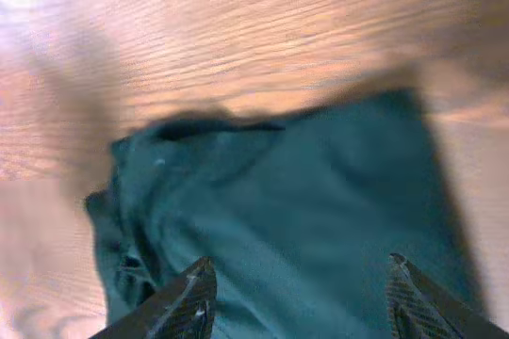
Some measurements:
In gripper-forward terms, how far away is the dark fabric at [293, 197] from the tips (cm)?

14.5

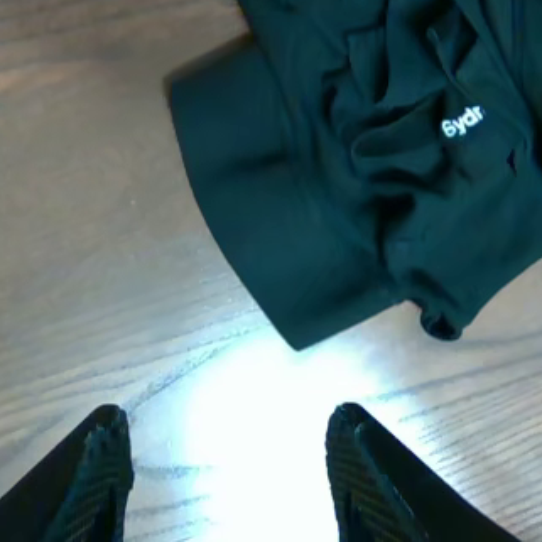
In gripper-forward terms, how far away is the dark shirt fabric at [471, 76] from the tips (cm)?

23.2

